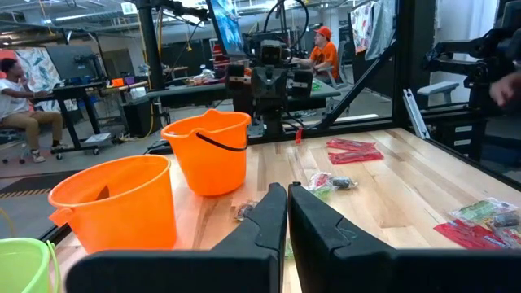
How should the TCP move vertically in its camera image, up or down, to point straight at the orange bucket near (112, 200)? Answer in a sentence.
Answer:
For pointing at the orange bucket near (112, 200), the required shift in the wrist image is down.
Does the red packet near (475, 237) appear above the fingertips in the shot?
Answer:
No.
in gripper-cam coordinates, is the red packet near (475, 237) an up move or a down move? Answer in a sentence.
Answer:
In my own camera frame, to point at the red packet near (475, 237) I have to go down.
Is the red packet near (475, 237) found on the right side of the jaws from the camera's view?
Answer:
Yes
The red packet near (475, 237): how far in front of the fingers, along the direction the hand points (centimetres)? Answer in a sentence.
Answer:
The remaining forward travel before the fingers are even with the red packet near (475, 237) is 16.8 cm.
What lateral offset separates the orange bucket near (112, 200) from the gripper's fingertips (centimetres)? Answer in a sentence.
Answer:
The sideways correction needed to align the end effector with the orange bucket near (112, 200) is 17.6 cm to the left.
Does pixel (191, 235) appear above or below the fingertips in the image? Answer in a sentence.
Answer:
In the image, pixel (191, 235) is below the fingertips.
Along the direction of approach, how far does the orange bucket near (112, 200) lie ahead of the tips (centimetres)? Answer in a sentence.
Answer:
The fingertips would draw level with the orange bucket near (112, 200) after a forward move of 15.4 cm.
